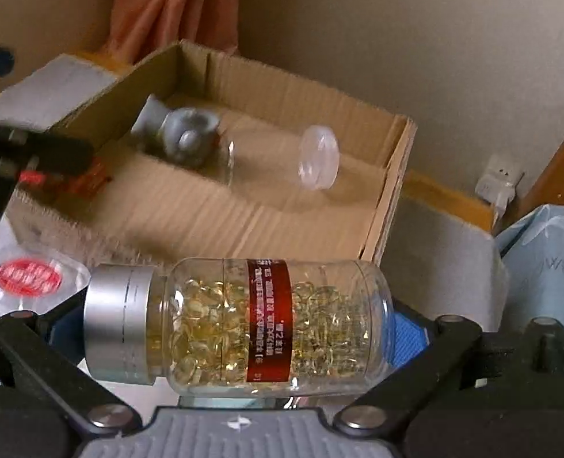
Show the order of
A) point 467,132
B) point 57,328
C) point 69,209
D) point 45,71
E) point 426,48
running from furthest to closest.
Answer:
point 467,132 → point 426,48 → point 45,71 → point 69,209 → point 57,328

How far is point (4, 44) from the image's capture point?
1.771 feet

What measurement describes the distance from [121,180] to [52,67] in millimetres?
237

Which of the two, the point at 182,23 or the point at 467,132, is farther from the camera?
the point at 467,132

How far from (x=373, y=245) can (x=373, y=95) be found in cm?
72.2

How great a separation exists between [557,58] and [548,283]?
1.481 ft

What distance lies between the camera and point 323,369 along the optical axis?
10.9cm

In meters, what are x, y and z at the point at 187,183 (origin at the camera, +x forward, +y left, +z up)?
(0.348, 0.078, 0.037)

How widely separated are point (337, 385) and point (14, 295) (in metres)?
0.195

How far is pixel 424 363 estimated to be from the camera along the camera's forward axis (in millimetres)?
76

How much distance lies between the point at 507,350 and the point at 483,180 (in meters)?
0.923

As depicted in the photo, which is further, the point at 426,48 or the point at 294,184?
the point at 426,48

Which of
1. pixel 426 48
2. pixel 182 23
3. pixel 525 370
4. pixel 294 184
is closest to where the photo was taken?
pixel 525 370

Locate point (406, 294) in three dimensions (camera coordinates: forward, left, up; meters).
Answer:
(0.345, -0.104, -0.055)

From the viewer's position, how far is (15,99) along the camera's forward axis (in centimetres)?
39.4

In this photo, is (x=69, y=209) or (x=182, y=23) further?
(x=182, y=23)

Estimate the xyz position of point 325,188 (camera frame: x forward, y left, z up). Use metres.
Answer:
(0.388, -0.040, 0.036)

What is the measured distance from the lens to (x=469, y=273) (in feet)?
1.220

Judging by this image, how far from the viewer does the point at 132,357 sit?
0.102 metres

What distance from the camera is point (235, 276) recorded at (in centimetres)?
11.1

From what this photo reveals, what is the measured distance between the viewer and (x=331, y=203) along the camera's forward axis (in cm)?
37.7

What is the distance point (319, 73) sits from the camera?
37.05 inches

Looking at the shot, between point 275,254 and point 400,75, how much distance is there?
68.4cm
